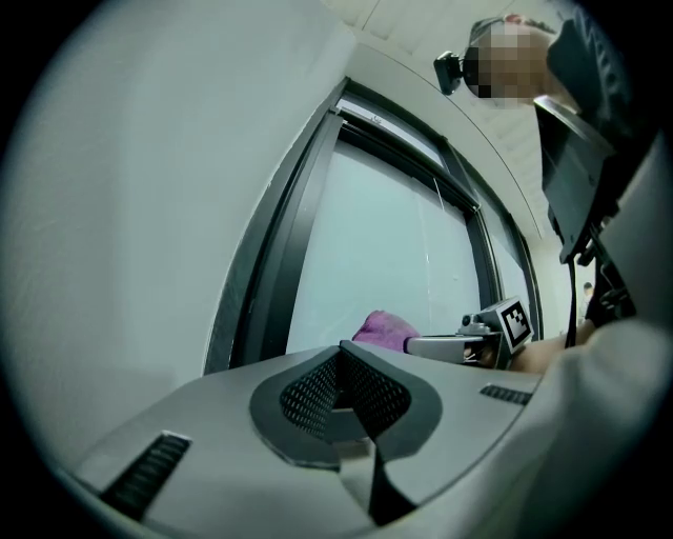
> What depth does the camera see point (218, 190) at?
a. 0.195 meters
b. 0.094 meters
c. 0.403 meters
a
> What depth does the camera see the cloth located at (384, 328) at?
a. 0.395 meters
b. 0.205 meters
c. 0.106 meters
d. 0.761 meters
b
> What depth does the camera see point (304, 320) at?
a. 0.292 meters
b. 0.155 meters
a
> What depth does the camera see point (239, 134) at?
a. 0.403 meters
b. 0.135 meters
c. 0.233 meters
c
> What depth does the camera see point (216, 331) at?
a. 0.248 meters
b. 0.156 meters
b
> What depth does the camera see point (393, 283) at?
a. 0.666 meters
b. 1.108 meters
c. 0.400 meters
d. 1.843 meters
c
